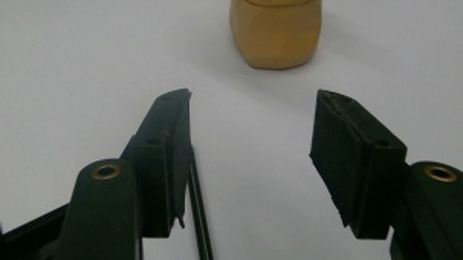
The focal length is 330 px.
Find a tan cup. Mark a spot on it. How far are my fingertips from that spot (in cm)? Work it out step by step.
Where the fingertips would meet: pixel (250, 123), depth ≈ 11.2 cm
Tan cup: pixel (275, 8), depth ≈ 23.1 cm
Ahead = object depth - fingertip depth = 23.1 - 11.2 = 11.9 cm
Right of the fingertips ≈ 2.7 cm
Down from the fingertips ≈ -7.3 cm
Distance = sqrt(ahead^2 + right^2 + down^2) = sqrt(11.9^2 + 2.7^2 + (-7.3)^2) = 14.2 cm
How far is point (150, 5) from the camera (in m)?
0.342
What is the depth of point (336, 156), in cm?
8.7
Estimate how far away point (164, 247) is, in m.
0.184
